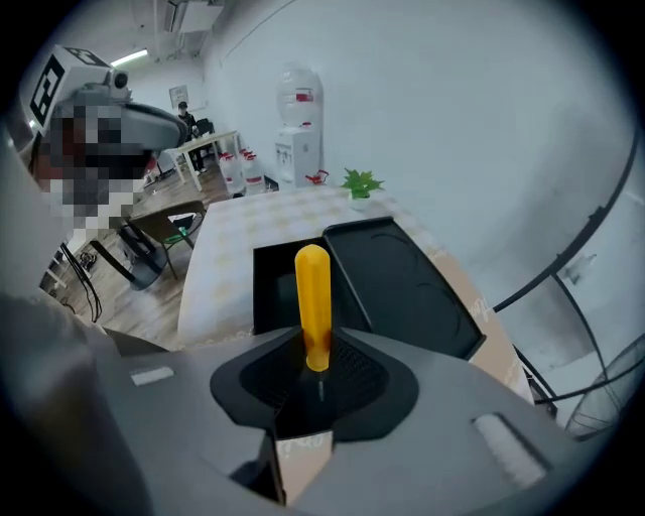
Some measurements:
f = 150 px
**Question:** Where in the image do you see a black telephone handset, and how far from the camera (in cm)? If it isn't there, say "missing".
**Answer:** missing

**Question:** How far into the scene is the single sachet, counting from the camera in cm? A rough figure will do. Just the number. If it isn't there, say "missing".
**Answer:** missing

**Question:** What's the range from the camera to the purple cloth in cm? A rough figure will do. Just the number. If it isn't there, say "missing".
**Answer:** missing

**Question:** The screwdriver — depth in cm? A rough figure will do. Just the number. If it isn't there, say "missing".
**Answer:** 10

